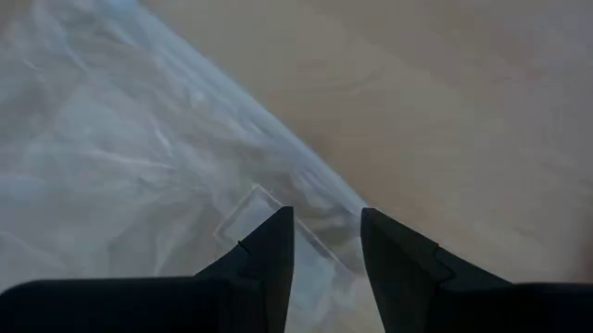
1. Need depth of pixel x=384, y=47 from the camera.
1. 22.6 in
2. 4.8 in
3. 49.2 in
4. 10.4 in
2
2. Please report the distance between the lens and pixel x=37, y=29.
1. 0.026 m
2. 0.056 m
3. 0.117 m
3
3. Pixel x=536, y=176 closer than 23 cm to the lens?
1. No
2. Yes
2
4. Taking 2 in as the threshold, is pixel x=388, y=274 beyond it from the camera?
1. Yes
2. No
1
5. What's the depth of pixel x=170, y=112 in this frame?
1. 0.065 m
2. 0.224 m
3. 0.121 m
3
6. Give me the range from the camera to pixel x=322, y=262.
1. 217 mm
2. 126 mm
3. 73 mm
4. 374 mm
2
